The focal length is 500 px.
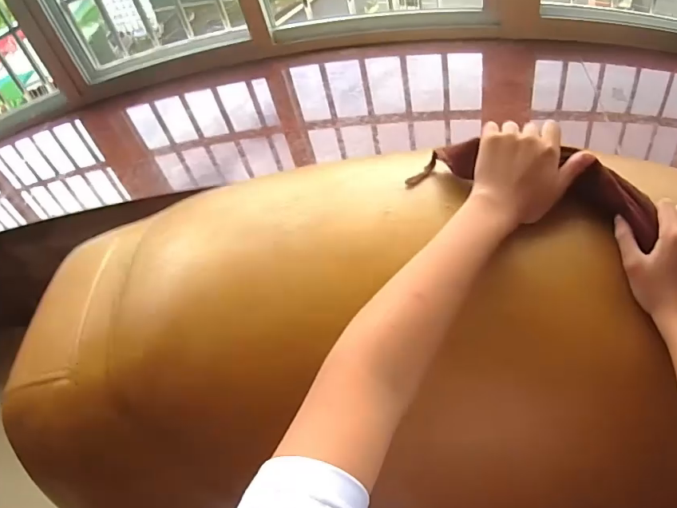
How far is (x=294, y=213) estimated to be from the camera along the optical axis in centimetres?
46.0

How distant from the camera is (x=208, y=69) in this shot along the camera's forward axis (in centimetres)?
145.2

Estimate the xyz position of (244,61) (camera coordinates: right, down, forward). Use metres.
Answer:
(-0.291, -0.589, 1.398)

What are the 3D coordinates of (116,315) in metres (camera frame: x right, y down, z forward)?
(-0.243, 0.058, 0.496)

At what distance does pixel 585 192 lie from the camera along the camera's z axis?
397mm

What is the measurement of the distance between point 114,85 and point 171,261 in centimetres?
132.2

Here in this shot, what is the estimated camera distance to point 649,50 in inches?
44.78

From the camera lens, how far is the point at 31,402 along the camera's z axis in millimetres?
530

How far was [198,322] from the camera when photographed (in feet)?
1.436

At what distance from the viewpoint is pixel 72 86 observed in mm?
1506

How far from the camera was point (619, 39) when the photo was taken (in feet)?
3.716

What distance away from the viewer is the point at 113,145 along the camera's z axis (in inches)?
69.48

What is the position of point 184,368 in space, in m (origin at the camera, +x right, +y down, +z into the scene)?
(-0.143, 0.100, 0.430)
